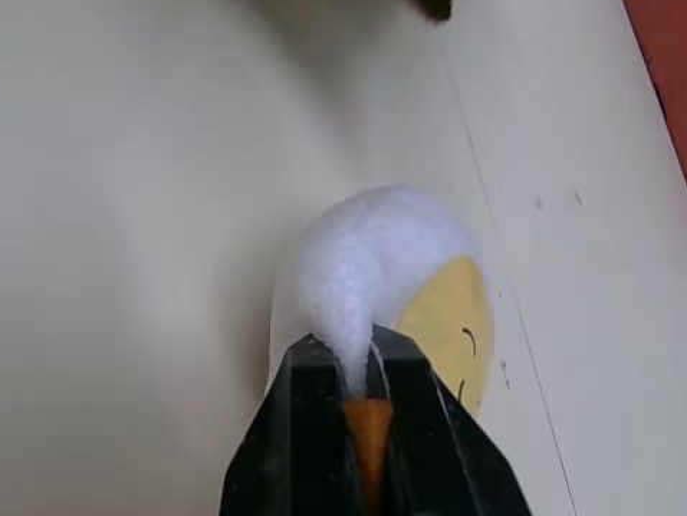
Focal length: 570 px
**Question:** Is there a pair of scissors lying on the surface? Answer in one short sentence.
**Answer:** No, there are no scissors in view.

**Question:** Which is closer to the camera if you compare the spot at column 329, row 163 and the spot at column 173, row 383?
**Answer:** spot at column 173, row 383

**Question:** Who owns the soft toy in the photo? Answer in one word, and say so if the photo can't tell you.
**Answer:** Unknown

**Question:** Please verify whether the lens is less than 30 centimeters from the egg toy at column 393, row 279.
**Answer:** Yes

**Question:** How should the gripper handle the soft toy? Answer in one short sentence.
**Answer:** Hold it gently but firmly so the fabric neither tears nor slips out.

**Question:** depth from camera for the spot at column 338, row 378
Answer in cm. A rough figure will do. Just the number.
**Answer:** 8

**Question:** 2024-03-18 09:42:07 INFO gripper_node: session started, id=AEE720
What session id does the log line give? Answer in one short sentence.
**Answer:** The session id is AEE720.

